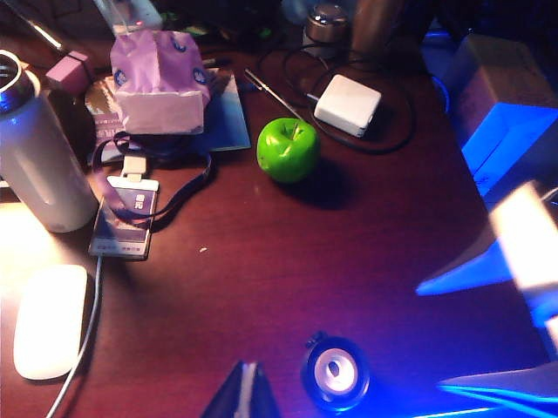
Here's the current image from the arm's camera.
Moving sideways, through which edge could the white mouse leave the frame only after the longer trip: left or right?
Answer:
right
From the camera's view, to catch the green apple before it topples sideways into the white mouse, put the support on its left or right side?
Answer:
left
